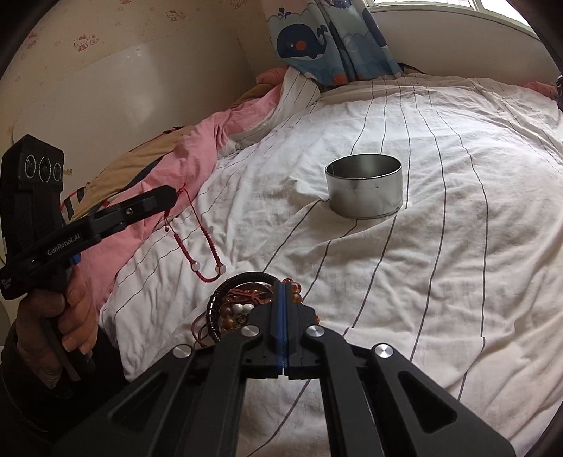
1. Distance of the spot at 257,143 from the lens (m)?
The depth is 0.632 m.
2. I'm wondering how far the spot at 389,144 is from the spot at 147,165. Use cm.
Roughly 60.3 cm.
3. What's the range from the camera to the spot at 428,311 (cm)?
Depth: 13.5 cm.
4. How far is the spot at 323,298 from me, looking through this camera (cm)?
Somewhere near 18.4 cm.
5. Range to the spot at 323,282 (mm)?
I'd estimate 197 mm.
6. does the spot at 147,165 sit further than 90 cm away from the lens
no
